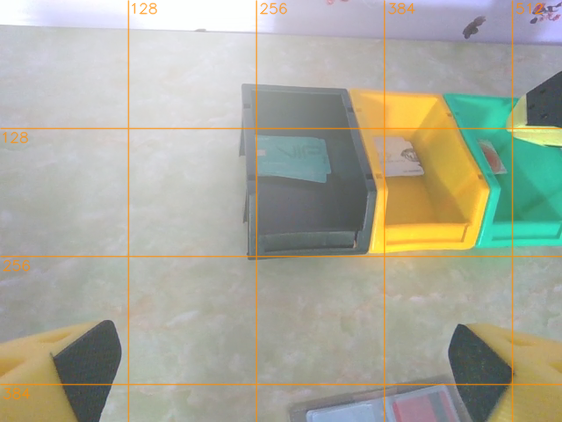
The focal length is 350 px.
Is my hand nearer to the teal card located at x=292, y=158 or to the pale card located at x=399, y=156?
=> The teal card.
